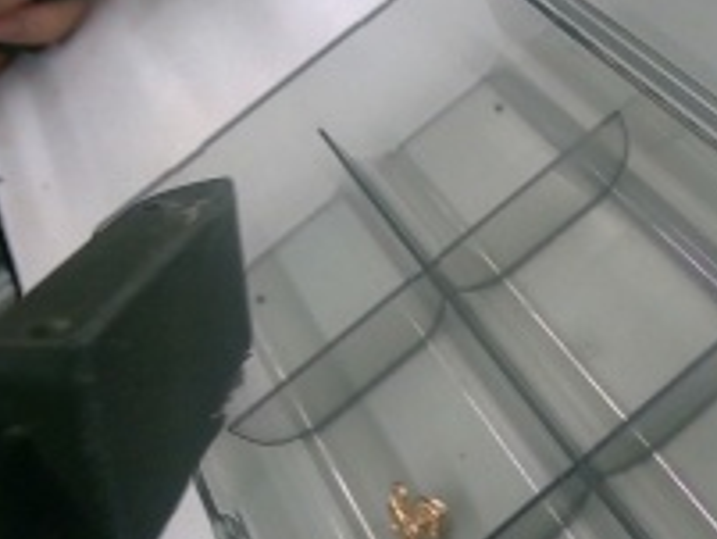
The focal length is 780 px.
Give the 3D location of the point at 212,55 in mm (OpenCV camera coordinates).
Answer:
(-53, -79, 296)

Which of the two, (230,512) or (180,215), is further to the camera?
(230,512)

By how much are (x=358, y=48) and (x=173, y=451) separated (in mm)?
142

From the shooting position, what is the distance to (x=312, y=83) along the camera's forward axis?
0.203 meters

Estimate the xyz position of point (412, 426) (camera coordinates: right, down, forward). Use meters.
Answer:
(0.014, 0.038, 0.191)

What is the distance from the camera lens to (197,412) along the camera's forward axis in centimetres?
8.8

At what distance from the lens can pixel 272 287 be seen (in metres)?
0.231

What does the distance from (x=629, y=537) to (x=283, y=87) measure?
0.134 metres

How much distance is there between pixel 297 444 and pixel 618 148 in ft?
0.361

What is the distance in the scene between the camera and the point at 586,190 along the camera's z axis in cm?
19.4

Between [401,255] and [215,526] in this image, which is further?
[401,255]

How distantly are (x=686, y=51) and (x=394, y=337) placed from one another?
0.112m

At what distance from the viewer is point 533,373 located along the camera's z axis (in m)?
0.181

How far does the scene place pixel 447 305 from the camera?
0.197 metres

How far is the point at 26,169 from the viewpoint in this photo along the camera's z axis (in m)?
0.314

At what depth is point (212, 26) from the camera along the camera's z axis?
0.303m

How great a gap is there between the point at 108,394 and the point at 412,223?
15.3cm

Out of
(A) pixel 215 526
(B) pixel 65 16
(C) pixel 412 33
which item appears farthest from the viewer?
(B) pixel 65 16

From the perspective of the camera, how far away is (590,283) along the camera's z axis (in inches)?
7.27

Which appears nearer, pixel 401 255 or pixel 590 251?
pixel 590 251

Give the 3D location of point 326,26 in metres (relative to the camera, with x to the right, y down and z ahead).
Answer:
(-0.010, -0.085, 0.274)

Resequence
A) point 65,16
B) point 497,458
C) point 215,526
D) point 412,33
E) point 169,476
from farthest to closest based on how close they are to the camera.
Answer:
point 65,16, point 412,33, point 497,458, point 215,526, point 169,476

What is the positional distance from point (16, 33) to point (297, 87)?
167 millimetres
